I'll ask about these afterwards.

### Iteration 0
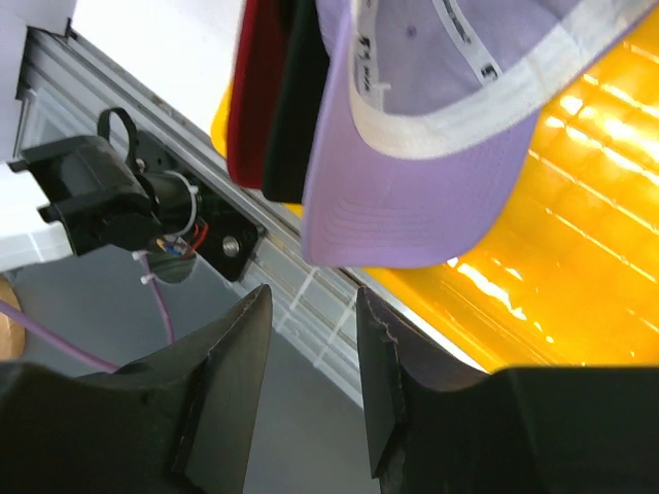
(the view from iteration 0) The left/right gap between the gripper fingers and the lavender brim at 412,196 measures 5.7 cm right.

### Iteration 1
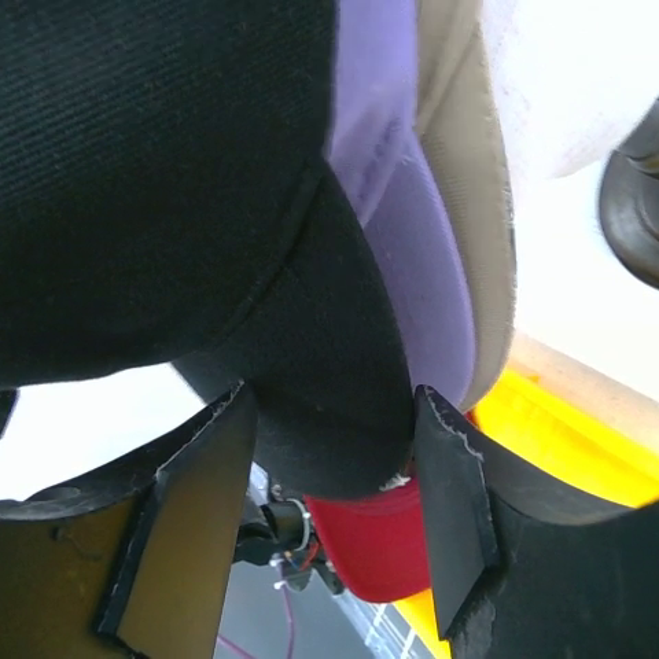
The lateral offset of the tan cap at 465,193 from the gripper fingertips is 2.9 cm right.
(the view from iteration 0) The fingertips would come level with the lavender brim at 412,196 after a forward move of 10.6 cm.
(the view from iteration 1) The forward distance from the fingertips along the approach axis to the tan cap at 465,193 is 1.2 cm.
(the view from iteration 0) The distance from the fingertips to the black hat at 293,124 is 11.1 cm.
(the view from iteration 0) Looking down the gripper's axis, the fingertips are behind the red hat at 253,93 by 11.3 cm.
